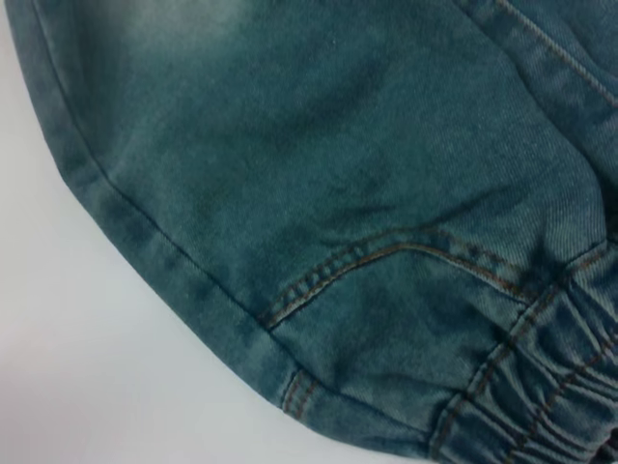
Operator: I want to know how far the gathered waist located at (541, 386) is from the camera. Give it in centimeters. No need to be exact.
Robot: 20 centimeters
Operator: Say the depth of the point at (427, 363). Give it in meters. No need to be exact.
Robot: 0.22 meters
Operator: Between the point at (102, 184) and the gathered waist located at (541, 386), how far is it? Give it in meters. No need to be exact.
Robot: 0.22 meters
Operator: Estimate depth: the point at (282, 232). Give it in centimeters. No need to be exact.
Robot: 25 centimeters
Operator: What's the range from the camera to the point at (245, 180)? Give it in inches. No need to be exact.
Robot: 11 inches
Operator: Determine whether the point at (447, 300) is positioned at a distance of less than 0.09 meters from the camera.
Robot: no
